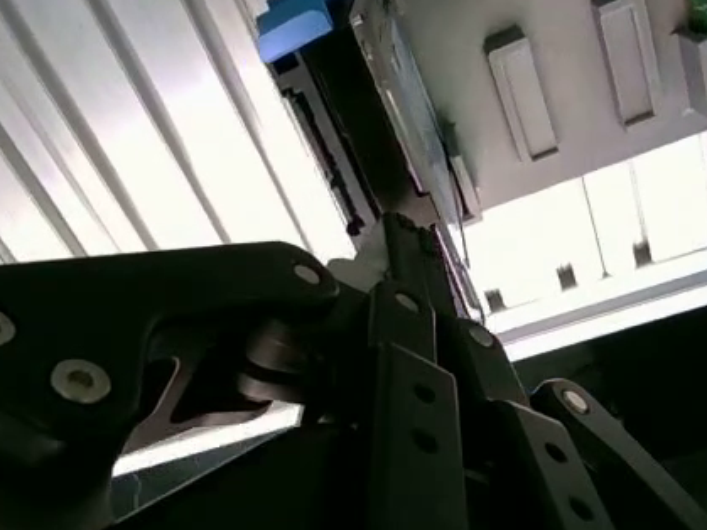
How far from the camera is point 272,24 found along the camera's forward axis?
0.14 m

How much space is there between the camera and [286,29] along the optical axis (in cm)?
14.2

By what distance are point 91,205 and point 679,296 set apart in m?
0.32

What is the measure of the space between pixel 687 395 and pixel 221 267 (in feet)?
3.92

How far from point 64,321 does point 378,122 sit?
0.10m

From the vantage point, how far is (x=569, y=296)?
361mm

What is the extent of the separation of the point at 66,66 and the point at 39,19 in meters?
0.02

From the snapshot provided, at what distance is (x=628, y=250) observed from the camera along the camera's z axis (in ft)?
1.14

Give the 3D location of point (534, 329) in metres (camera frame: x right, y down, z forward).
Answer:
(0.101, 0.037, 0.374)

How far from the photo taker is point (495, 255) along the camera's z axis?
35.1cm

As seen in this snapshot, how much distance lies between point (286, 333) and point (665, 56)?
25.4 cm

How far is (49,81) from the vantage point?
317 mm

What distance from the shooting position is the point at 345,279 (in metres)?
0.13

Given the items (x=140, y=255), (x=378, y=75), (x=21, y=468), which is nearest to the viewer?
(x=21, y=468)

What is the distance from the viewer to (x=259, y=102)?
0.32 metres

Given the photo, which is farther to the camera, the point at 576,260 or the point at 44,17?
the point at 576,260

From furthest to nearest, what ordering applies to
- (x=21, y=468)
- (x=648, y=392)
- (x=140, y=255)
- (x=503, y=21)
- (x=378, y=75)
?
(x=648, y=392) → (x=503, y=21) → (x=378, y=75) → (x=140, y=255) → (x=21, y=468)

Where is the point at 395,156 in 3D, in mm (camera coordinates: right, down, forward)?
(10, -27, 166)

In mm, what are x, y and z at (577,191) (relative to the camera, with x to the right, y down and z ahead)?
(111, -36, 333)

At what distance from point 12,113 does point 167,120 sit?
76mm

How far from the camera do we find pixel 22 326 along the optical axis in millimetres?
77

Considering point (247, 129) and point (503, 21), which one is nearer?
point (503, 21)

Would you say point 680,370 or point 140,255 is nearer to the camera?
point 140,255
